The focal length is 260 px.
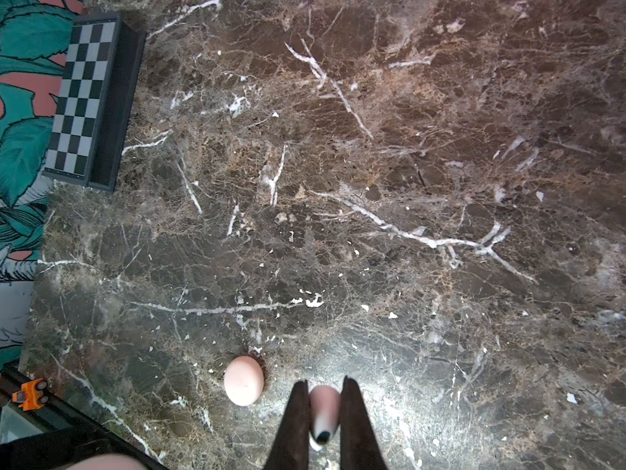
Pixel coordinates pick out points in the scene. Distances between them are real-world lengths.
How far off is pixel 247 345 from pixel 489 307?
26.3 cm

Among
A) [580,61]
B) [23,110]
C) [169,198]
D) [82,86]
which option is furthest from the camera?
[23,110]

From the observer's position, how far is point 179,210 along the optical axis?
383 millimetres

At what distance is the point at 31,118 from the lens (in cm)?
51.5

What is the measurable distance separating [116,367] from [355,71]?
0.51 m

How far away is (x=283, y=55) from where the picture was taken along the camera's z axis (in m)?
0.34

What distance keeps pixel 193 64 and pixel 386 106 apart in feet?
0.98

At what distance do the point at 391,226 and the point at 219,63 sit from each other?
1.054ft

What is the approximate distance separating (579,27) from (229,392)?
0.47m

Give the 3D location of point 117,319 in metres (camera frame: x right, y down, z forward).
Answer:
(-0.298, 0.122, 0.410)

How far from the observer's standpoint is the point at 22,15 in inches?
19.48

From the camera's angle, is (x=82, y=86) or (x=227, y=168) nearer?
(x=227, y=168)

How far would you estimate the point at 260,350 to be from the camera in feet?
1.03

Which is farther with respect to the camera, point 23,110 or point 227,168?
point 23,110

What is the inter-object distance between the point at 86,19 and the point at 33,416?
0.63 m

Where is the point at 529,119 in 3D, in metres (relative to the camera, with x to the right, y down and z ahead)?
(0.195, -0.097, 0.234)

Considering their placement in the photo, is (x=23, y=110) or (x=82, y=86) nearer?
(x=82, y=86)

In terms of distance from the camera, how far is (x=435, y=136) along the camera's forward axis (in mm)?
263

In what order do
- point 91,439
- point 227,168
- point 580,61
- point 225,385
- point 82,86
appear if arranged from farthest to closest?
1. point 82,86
2. point 227,168
3. point 225,385
4. point 580,61
5. point 91,439

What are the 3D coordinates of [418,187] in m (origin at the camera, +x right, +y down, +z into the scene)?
(0.106, -0.044, 0.264)

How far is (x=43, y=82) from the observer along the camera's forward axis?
1.725ft

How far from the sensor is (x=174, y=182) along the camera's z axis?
0.39m

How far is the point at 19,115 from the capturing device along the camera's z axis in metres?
0.50
